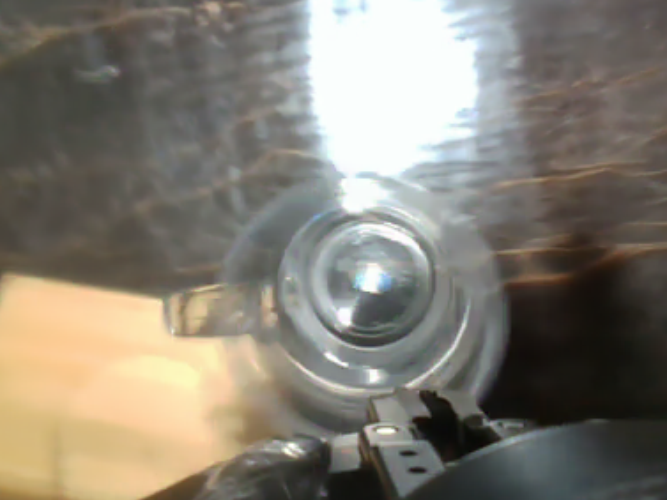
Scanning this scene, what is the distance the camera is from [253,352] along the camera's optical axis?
39.1cm

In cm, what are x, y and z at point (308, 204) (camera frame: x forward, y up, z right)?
(38.8, 2.2, -1.2)

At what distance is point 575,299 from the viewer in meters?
0.389

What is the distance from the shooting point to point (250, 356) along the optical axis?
1.283 ft

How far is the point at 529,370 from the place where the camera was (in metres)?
0.394

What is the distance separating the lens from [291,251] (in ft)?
1.277

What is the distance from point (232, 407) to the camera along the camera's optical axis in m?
0.394

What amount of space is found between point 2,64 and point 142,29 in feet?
0.239

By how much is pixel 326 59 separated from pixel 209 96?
59 millimetres

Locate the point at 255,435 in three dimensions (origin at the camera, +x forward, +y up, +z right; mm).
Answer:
(395, -92, -38)

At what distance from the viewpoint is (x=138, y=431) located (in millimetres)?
395

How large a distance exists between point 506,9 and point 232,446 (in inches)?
9.70

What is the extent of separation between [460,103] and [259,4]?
10.7cm

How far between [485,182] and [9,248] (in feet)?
0.779

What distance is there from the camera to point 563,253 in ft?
1.270

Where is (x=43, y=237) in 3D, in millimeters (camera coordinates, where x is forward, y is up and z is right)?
(395, 6, -146)

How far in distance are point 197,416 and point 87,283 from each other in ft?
0.282

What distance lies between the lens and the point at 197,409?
39.4 centimetres
